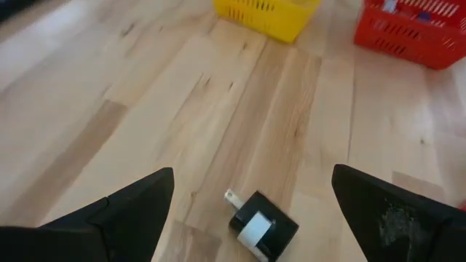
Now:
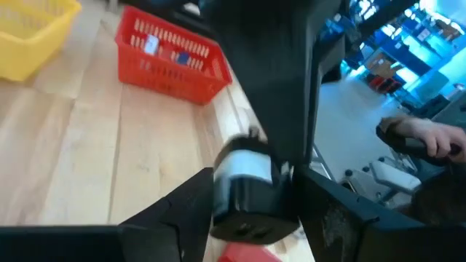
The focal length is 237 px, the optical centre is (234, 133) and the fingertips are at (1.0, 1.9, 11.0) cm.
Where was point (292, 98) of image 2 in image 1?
out of view
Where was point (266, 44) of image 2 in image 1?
out of view
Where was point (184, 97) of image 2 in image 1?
[415, 58]
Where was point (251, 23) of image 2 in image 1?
out of view
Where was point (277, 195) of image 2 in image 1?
out of view
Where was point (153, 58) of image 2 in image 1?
[394, 17]
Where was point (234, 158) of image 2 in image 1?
out of view
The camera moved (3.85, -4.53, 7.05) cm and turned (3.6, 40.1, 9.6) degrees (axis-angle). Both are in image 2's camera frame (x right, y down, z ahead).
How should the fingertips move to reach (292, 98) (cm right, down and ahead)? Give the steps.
Same point in image 1: out of view, so can't triangulate
Depth ≈ 10.2 cm
Right of the camera = (x − centre x) × depth / focal length = (292 − 234) × 10.2 / 237 = 2.5 cm
Down from the camera = (y − centre y) × depth / focal length = (98 − 133) × 10.2 / 237 = -1.5 cm
Offset = (right, down, depth) − fingertips = (2.5, -1.5, 10.2) − (1.0, 1.9, 11.0) = (1.5, -3.4, -0.8) cm
If I closed now, would that point be between the fingertips? no
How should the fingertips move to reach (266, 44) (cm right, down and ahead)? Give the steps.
Same point in image 1: out of view, so can't triangulate
Depth ≈ 9.7 cm
Right of the camera = (x − centre x) × depth / focal length = (266 − 234) × 9.7 / 237 = 1.3 cm
Down from the camera = (y − centre y) × depth / focal length = (44 − 133) × 9.7 / 237 = -3.6 cm
Offset = (right, down, depth) − fingertips = (1.3, -3.6, 9.7) − (1.0, 1.9, 11.0) = (0.3, -5.5, -1.3) cm
If I closed now, would that point be between the fingertips? no
